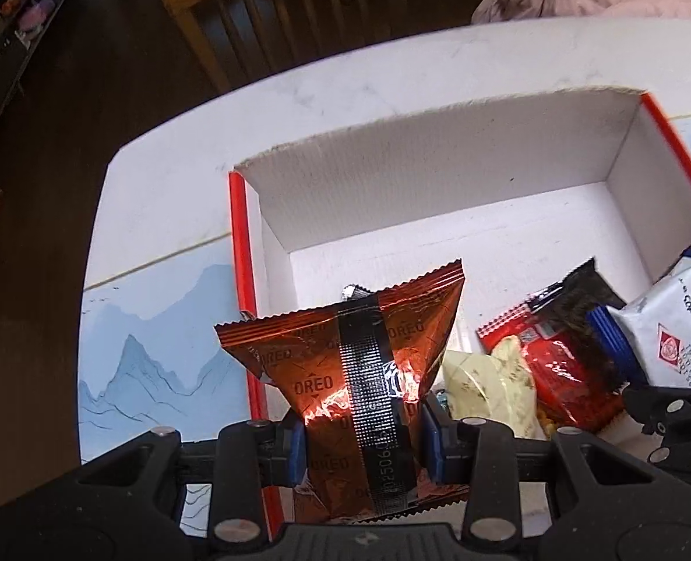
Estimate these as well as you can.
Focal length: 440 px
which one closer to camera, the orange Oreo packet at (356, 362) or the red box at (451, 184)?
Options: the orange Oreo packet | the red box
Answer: the orange Oreo packet
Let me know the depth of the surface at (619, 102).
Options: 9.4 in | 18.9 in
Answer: 9.4 in
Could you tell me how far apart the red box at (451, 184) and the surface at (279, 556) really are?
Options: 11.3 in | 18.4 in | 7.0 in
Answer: 11.3 in
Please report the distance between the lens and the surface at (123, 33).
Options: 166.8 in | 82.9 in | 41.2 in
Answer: 82.9 in
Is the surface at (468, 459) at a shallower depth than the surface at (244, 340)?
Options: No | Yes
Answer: Yes
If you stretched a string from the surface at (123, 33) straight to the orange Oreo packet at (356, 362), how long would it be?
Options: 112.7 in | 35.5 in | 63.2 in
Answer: 112.7 in
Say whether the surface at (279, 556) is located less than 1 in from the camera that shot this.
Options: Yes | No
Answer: No
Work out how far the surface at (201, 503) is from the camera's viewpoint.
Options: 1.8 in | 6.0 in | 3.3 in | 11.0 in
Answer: 11.0 in
